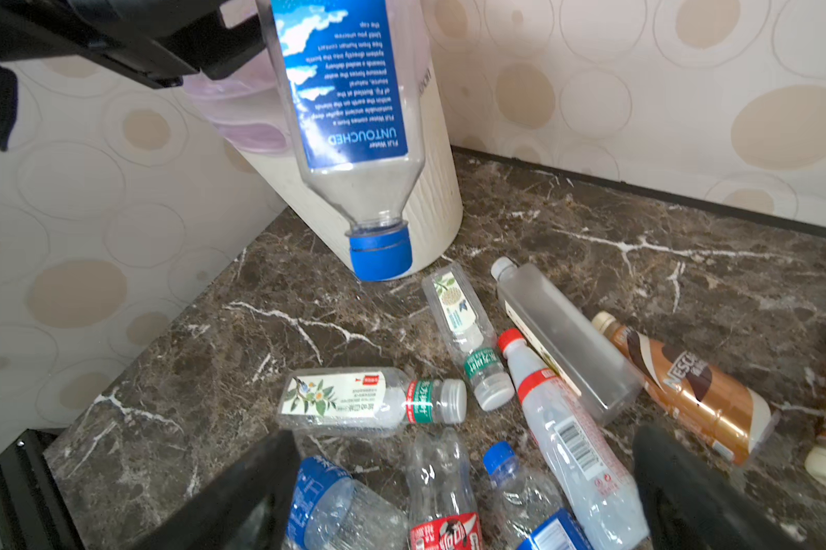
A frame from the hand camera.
1. I want to add a text label beside the brown bottle seen at 719,410 on its side facing the gripper. Should it go to the left or right of the brown bottle seen at 719,410?
Left.
2. Does the brown bottle seen at 719,410 fall inside the right half of the frame?
Yes.
